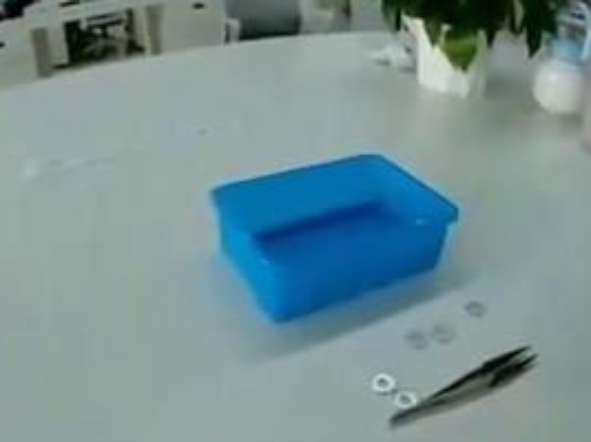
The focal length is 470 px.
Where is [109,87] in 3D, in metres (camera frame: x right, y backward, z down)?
(-0.349, -0.819, -0.261)

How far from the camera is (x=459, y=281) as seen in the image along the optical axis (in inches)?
14.44

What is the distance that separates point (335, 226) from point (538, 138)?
0.417 meters

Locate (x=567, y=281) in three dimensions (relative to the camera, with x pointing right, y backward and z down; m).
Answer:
(0.247, -0.366, 0.051)

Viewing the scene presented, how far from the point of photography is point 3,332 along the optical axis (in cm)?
29.9

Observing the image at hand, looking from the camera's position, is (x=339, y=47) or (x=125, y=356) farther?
(x=339, y=47)

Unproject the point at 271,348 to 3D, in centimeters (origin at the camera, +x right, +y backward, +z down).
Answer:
(-1.5, -30.7, 8.6)

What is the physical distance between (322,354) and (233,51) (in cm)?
87.2

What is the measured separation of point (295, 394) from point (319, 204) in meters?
0.195

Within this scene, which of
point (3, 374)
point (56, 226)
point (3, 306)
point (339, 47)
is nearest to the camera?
point (3, 374)

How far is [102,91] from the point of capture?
801mm

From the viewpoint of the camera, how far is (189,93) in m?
0.759

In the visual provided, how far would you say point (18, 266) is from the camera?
1.205ft

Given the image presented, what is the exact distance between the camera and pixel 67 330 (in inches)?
12.16

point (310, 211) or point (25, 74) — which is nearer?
point (310, 211)

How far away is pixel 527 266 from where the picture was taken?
15.09 inches

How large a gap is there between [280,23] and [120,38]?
2543 millimetres

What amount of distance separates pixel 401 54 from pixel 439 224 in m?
0.663

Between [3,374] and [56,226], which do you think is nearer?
[3,374]

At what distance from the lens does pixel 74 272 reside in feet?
1.193

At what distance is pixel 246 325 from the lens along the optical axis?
1.061 feet

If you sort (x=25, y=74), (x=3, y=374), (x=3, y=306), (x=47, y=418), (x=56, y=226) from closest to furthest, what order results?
(x=47, y=418) → (x=3, y=374) → (x=3, y=306) → (x=56, y=226) → (x=25, y=74)

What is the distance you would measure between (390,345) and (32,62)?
249.2 cm
